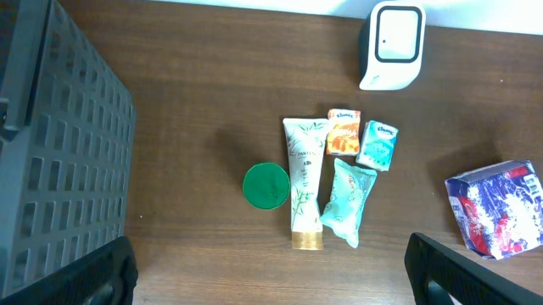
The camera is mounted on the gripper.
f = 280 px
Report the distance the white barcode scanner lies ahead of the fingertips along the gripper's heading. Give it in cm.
40.0
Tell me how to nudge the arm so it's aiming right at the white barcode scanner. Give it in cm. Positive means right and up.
(18.8, 4.3)
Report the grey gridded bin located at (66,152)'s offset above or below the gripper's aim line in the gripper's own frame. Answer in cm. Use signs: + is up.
-4.5
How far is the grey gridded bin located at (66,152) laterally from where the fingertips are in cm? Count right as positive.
-20.2
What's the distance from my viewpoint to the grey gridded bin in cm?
26.7
